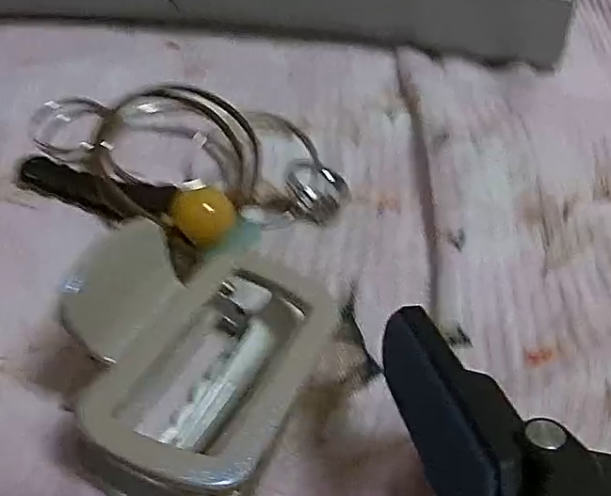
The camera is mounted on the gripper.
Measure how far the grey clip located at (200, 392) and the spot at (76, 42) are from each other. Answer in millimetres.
183 millimetres

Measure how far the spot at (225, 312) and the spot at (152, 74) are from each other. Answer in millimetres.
123 millimetres

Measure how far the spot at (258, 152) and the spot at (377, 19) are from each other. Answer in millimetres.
91 millimetres

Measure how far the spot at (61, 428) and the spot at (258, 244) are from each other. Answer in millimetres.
76 millimetres

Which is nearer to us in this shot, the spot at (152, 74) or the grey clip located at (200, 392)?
the grey clip located at (200, 392)

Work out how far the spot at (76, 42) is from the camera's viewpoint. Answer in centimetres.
23.7 centimetres

